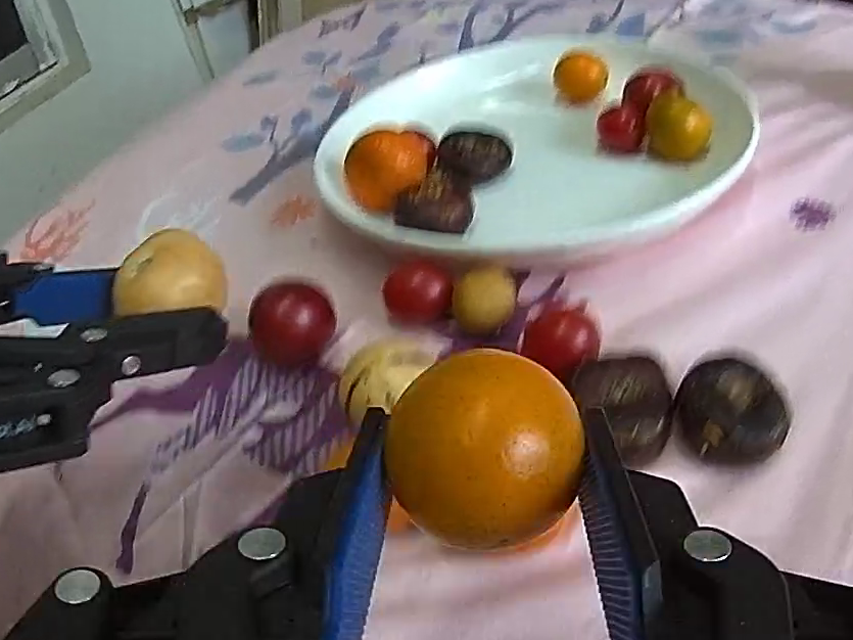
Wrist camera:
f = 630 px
Input: If someone dragged the small orange at (485, 440) to the plate at (565, 204), would that drag bring the object closer to the camera or farther from it?
Output: farther
Input: Does the small orange at (485, 440) exceed the width that fits between gripper fingers opened to 2 centimeters?
Output: yep
Input: Which side of the image should the plate at (565, 204) move toward to become horizontally centred?
Output: left
